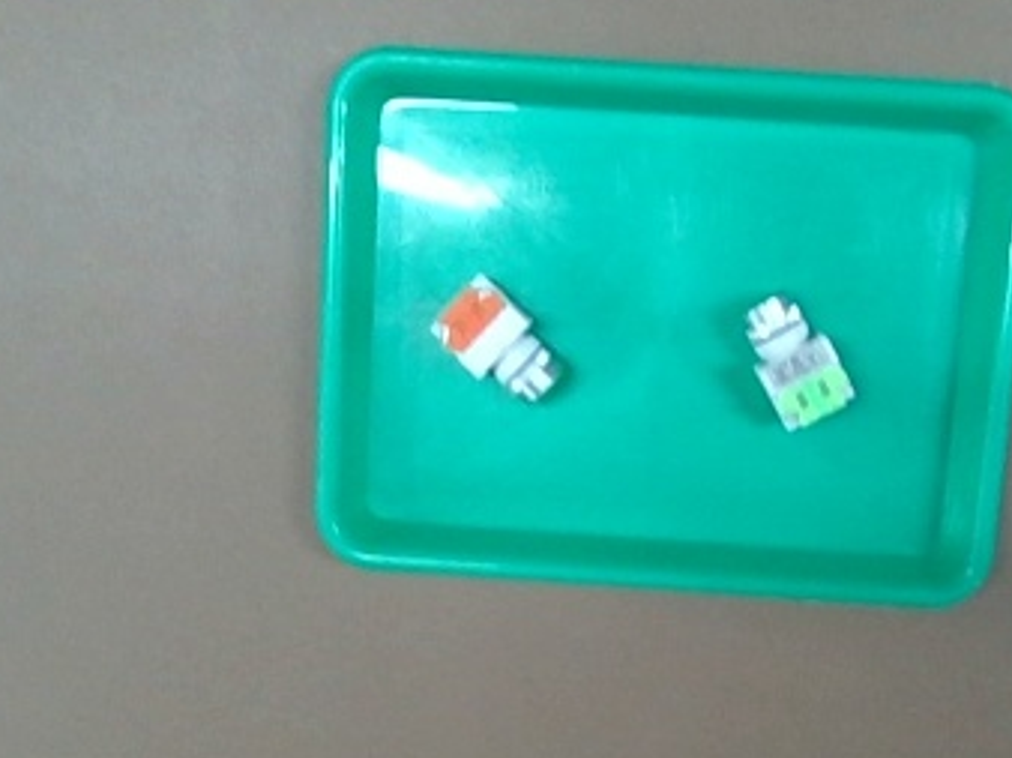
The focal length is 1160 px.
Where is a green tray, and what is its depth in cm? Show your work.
Position in the image: (636, 202)
Opposite edges: (655, 585), (687, 71)
Apparent span = sqrt((687 - 655)^2 + (585 - 71)^2) = 515 px
Real span ≈ 24.9 cm
Distance = focal length * real span / apparent span = 1160 * 24.9 / 515 = 56.1 cm
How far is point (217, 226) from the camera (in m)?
0.579
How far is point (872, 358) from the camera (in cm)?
58.4
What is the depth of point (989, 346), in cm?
56.4
